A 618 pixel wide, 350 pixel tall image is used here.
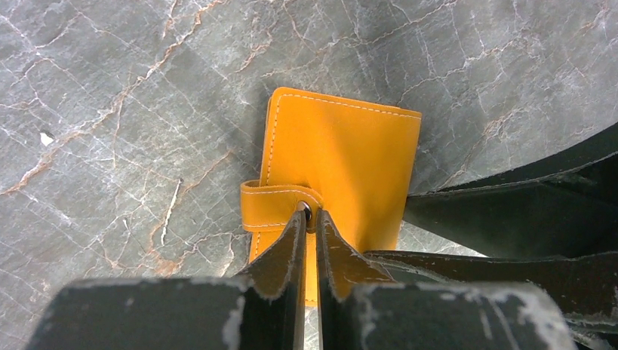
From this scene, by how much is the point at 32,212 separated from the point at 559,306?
19.7 cm

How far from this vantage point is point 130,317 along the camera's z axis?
0.032 meters

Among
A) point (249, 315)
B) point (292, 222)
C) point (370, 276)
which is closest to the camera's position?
point (249, 315)

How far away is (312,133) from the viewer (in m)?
0.144

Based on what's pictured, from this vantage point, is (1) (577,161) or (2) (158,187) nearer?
(1) (577,161)

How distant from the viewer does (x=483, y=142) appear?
7.22 inches

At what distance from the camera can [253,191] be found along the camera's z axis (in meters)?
0.147

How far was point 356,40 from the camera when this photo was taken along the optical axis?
156 mm

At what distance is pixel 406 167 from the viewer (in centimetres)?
15.9

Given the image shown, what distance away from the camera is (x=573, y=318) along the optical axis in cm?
7.5

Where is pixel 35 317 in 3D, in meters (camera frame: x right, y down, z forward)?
(-0.131, 0.068, 0.156)

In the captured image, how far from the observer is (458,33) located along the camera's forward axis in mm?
165

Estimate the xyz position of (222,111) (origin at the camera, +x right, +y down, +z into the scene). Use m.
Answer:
(-0.040, -0.029, 0.151)

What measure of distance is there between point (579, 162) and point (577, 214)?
0.070ft

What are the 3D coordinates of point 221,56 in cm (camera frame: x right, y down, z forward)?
(-3.9, -5.2, 14.6)

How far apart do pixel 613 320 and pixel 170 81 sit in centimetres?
16.3

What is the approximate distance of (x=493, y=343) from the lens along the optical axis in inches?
1.17

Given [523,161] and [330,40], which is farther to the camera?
[523,161]

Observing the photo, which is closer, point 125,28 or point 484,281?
point 484,281

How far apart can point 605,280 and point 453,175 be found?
0.114 m

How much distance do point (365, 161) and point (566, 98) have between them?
5.36 inches

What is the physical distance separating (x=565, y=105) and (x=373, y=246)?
0.475 ft

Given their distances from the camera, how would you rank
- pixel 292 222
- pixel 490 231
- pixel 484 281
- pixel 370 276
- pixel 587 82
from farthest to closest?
pixel 587 82 → pixel 490 231 → pixel 292 222 → pixel 484 281 → pixel 370 276
